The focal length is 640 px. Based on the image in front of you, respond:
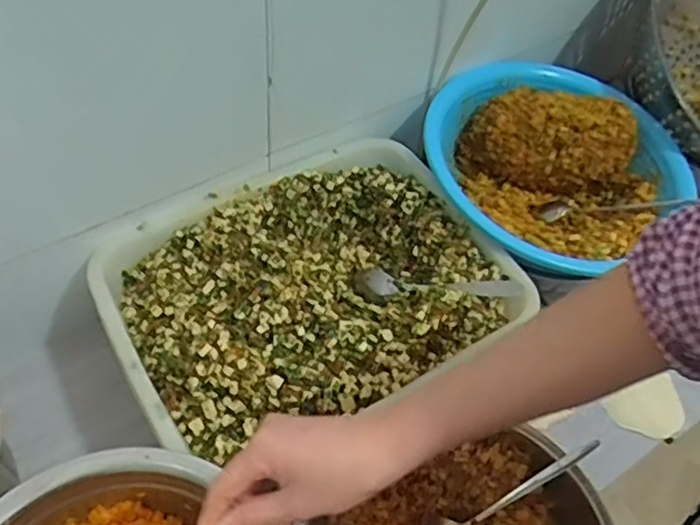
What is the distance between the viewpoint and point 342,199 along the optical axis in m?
0.775

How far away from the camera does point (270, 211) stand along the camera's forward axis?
2.363ft

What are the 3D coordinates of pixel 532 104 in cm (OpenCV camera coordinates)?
(23.4, -20.2, 82.2)

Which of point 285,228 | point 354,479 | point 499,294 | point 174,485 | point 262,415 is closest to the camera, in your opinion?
point 354,479

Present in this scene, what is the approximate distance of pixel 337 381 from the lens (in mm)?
584

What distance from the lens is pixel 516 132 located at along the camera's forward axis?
2.699 ft

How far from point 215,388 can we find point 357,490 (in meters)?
0.199

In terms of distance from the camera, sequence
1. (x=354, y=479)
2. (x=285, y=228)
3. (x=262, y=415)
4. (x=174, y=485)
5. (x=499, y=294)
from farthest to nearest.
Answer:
(x=285, y=228)
(x=499, y=294)
(x=262, y=415)
(x=174, y=485)
(x=354, y=479)

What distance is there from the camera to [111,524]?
531mm

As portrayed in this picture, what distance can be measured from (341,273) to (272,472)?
1.043 feet

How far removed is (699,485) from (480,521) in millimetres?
1215

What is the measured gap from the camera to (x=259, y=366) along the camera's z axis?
22.76 inches

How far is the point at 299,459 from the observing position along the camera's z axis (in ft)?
1.338

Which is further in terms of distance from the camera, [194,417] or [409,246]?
[409,246]

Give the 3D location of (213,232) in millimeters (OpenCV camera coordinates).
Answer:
(-146, -32, 689)

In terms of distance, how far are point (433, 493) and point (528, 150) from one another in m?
0.441

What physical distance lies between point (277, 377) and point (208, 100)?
11.38 inches

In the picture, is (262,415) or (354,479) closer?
(354,479)

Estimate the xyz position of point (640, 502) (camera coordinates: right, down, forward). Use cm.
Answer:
(70.1, 57.9, 154.9)

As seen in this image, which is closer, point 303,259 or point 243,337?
point 243,337

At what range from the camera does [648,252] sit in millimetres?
433

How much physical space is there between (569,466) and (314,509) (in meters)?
0.274

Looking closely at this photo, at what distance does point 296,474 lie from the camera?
0.406 metres
